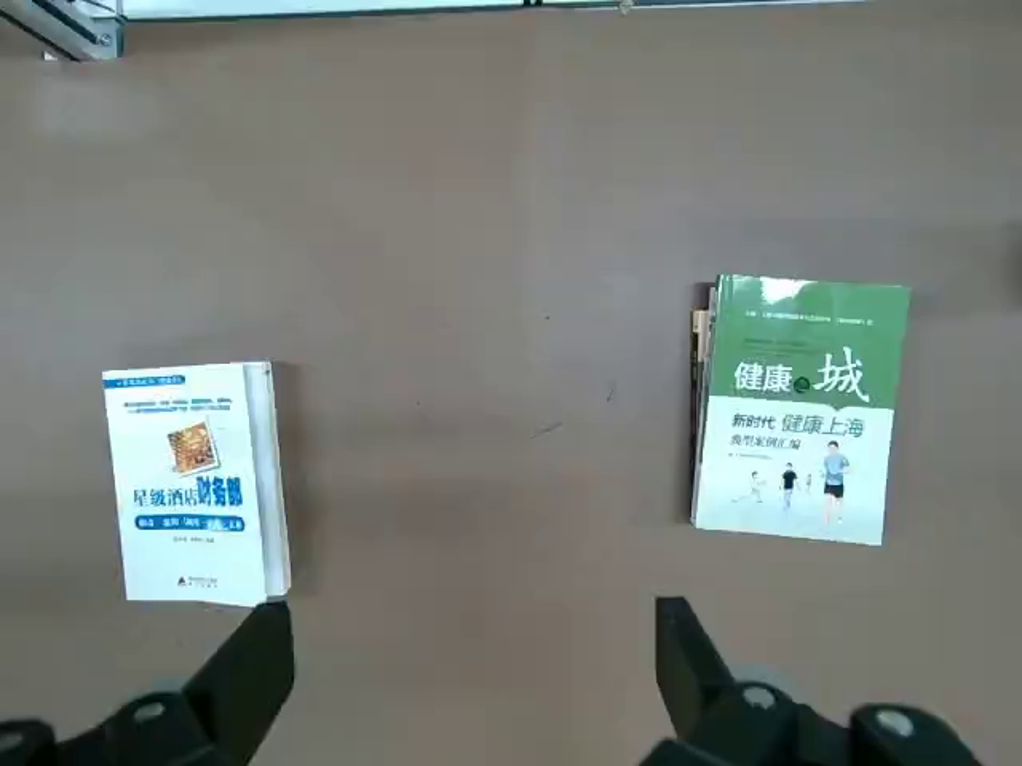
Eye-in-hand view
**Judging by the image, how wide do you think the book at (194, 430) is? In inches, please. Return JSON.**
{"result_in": 6.3}

